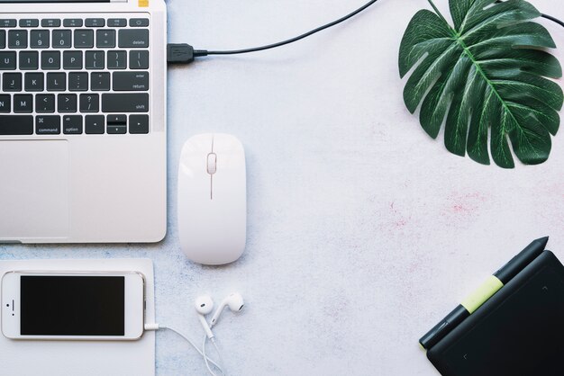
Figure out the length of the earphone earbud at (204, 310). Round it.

4 centimetres.

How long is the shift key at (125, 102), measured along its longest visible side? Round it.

4 centimetres.

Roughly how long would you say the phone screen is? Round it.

9 centimetres.

